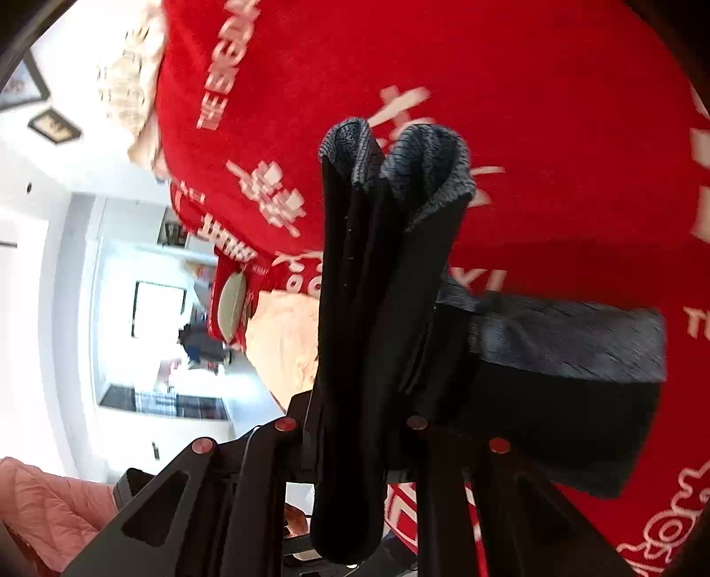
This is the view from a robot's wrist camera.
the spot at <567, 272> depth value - 222 mm.
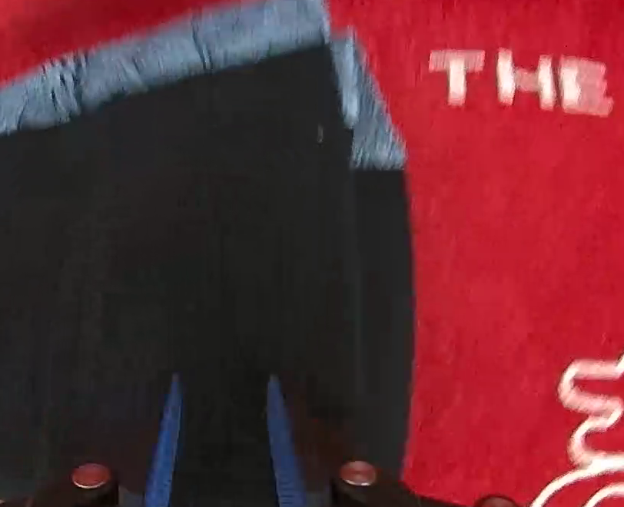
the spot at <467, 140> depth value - 202 mm.
